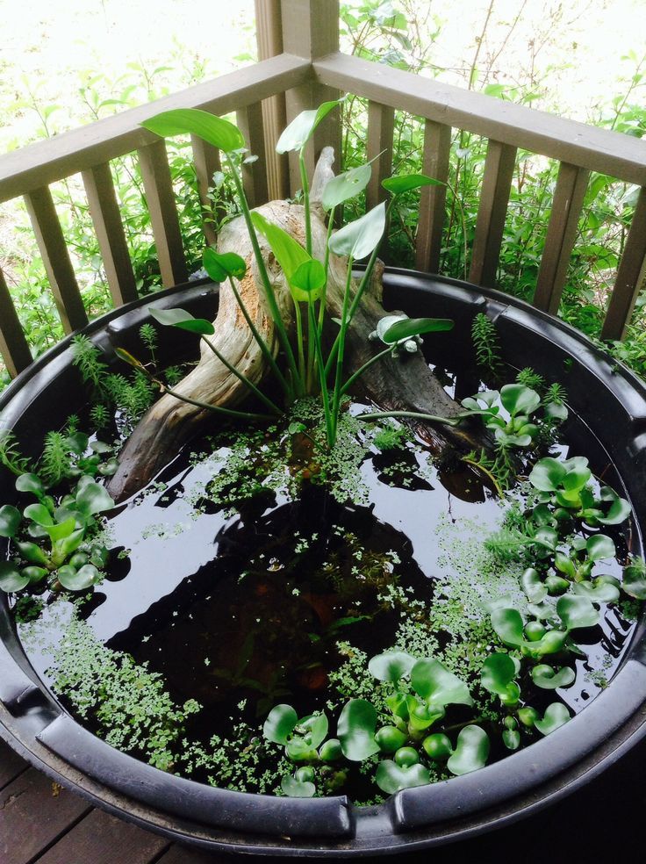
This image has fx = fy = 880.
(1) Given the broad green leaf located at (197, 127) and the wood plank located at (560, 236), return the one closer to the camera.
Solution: The broad green leaf
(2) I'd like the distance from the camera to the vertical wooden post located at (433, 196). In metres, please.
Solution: About 2.32 m
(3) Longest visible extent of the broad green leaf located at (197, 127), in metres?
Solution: About 0.21 m
